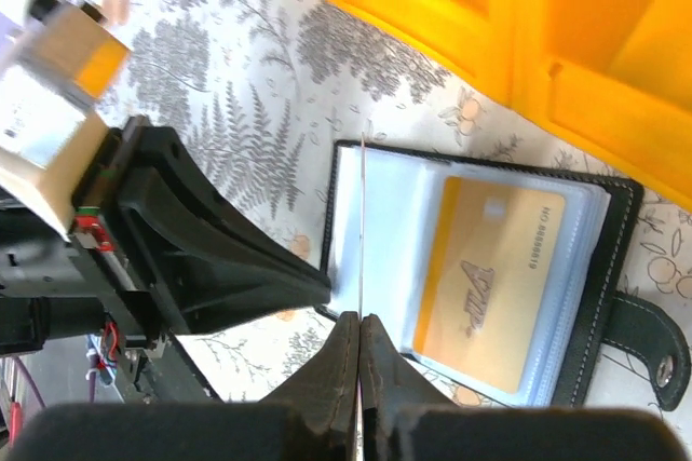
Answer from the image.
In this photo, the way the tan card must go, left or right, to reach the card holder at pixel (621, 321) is right.
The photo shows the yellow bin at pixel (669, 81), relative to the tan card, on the right.
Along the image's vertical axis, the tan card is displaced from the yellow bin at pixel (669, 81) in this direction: down.
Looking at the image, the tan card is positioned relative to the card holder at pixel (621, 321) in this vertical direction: up.
